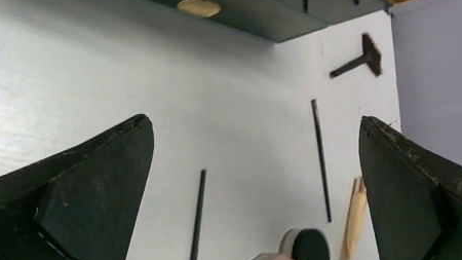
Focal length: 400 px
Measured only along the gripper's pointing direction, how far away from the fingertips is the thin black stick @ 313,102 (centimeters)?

24.9

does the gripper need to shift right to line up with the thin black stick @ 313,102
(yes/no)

yes

